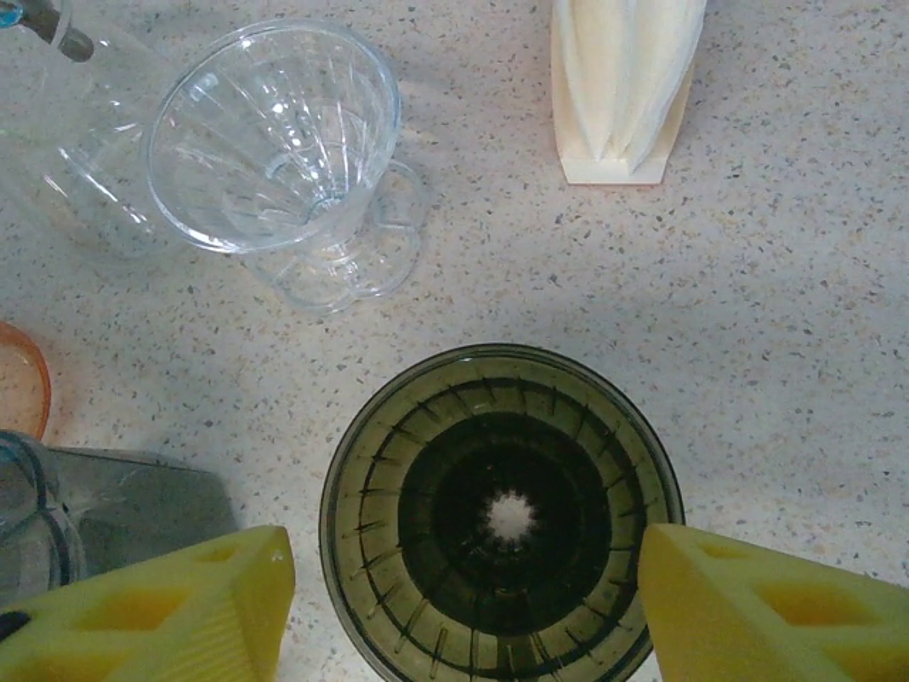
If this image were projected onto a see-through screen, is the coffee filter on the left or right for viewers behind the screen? left
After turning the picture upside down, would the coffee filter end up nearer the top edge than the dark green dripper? no
